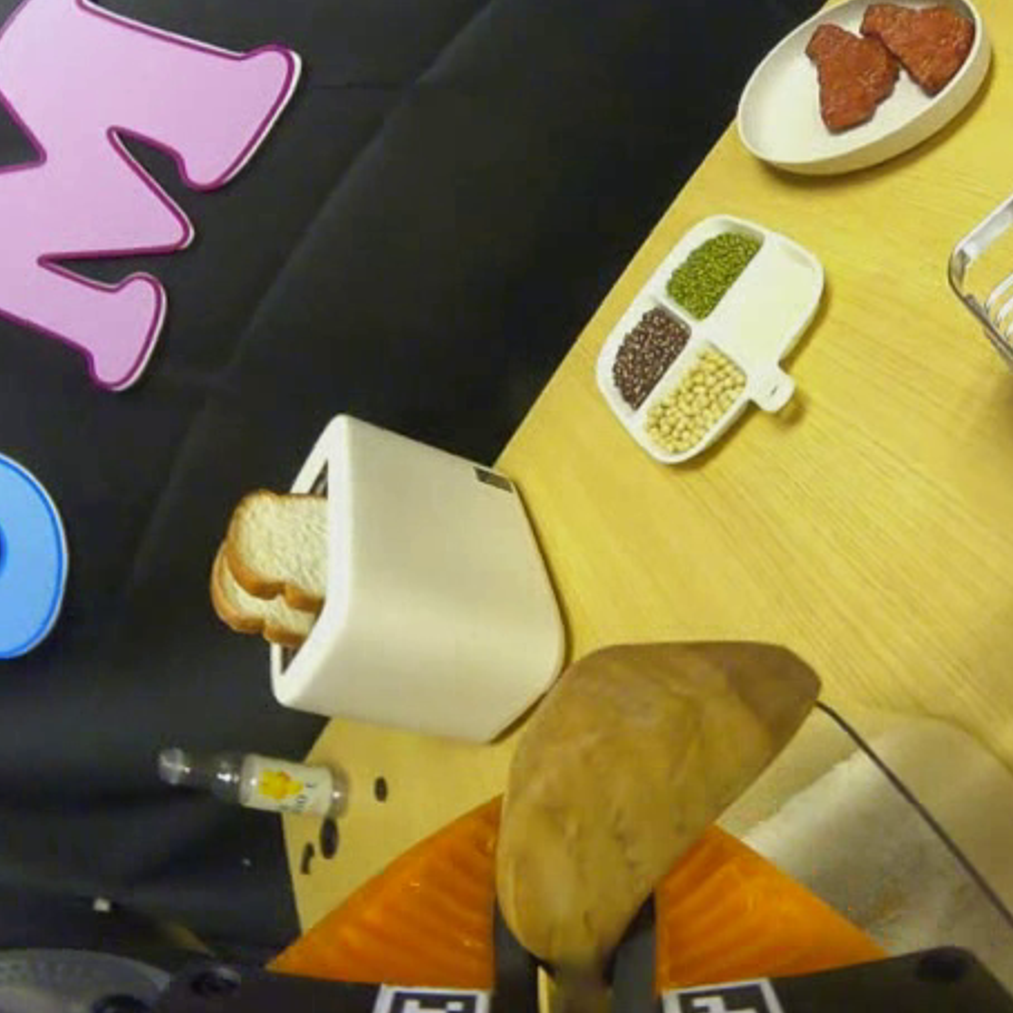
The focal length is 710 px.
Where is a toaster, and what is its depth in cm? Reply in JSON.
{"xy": [418, 599], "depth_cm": 37.7}
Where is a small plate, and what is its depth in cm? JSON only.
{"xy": [793, 108], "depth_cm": 44.2}
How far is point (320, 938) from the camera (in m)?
0.076
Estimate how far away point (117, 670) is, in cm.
63.3
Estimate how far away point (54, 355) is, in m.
0.491
